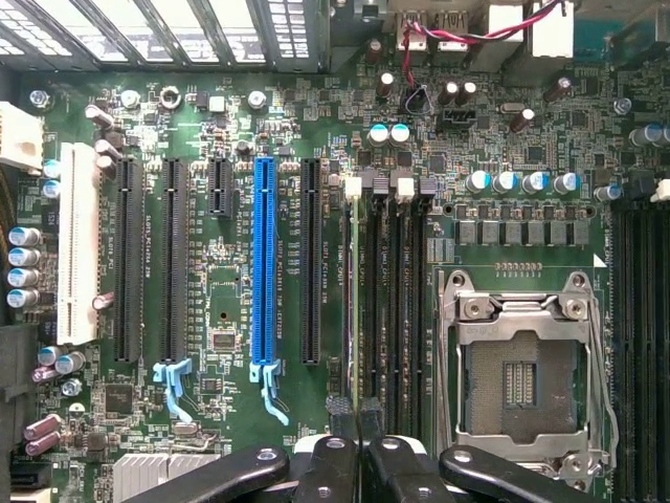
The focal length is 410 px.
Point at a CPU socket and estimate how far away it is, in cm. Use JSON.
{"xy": [520, 371], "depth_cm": 18.8}
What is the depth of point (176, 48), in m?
0.175
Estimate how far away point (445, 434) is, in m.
0.187
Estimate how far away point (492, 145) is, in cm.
19.3
